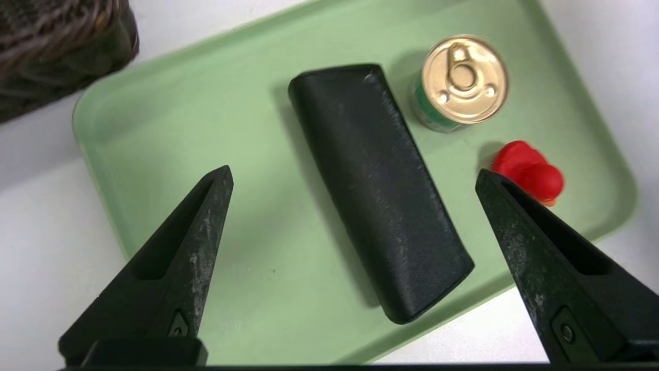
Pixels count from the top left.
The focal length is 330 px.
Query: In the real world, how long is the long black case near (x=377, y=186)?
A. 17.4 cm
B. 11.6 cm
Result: A
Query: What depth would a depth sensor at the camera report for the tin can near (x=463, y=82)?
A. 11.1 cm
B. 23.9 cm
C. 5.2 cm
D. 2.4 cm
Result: B
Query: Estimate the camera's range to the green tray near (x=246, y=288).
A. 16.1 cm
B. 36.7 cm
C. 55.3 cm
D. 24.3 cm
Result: D
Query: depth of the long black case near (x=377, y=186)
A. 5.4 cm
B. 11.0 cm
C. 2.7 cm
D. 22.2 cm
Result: D
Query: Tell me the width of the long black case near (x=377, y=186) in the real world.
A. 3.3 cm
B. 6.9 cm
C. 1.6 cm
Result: B
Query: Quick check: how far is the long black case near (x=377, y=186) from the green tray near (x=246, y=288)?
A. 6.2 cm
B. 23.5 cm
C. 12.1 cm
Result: C
